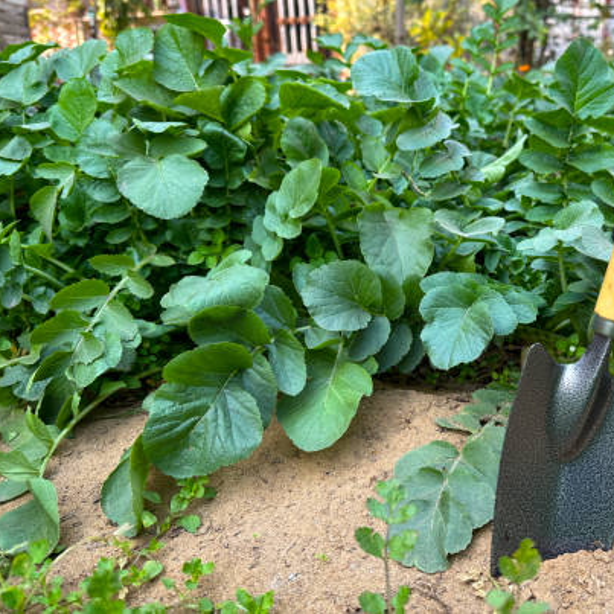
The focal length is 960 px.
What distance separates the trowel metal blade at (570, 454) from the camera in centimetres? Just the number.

51.7

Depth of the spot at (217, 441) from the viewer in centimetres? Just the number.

50.9

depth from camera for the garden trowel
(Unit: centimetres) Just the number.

51.9

